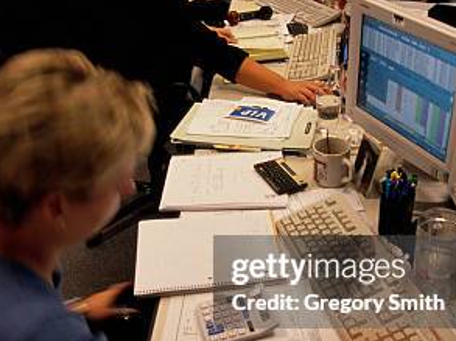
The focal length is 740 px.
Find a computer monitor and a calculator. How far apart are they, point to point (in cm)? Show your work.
Computer monitor: at (410, 81), depth: about 150.2 cm
Calculator: at (232, 323), depth: about 126.9 cm
Difference across the image: about 54.8 cm
Depth difference = 150.2 - 126.9 = 23.3 cm
Straight-line distance = sqrt(difference across the image^2 + depth difference^2) = sqrt(54.8^2 + 23.3^2) = 59.5 cm
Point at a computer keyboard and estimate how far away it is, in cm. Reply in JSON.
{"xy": [363, 327], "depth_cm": 122.3}
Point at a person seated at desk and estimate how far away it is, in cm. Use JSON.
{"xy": [167, 13], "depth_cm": 242.4}
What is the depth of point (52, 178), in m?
0.92
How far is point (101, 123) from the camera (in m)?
0.95
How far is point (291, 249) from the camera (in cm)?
142.4
